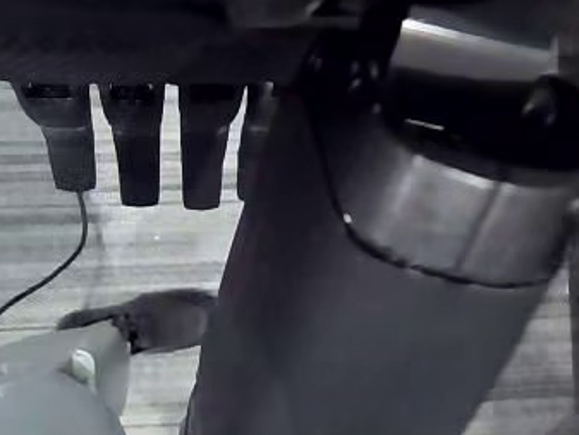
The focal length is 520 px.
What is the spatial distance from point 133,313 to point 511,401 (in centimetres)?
49.2

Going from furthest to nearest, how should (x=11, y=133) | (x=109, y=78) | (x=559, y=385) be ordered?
1. (x=559, y=385)
2. (x=11, y=133)
3. (x=109, y=78)

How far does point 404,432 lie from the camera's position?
0.068 metres

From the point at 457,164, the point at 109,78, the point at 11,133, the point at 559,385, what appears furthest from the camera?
the point at 559,385

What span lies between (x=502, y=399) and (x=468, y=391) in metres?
0.705

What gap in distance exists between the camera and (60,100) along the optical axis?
12.0 cm

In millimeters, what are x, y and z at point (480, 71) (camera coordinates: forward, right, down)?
(58, 19, -15)

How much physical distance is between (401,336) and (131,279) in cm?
56.6

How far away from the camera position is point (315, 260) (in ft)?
0.200

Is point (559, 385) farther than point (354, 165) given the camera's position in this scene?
Yes

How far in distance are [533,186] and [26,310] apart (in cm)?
61.4

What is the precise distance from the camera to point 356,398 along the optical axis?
2.59 inches

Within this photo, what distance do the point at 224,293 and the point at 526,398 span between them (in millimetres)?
729

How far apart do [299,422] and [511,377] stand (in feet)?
2.328

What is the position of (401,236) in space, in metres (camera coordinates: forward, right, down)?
(0.057, 0.011, 0.002)

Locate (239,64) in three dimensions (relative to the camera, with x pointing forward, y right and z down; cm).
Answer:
(7.4, -0.7, -2.1)

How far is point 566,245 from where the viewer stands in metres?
0.061

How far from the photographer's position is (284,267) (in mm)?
64

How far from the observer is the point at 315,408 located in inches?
2.65

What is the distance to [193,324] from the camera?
583mm

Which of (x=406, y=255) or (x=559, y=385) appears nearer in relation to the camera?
(x=406, y=255)

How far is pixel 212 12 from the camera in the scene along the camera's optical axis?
0.199 ft

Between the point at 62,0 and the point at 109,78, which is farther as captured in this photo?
the point at 109,78
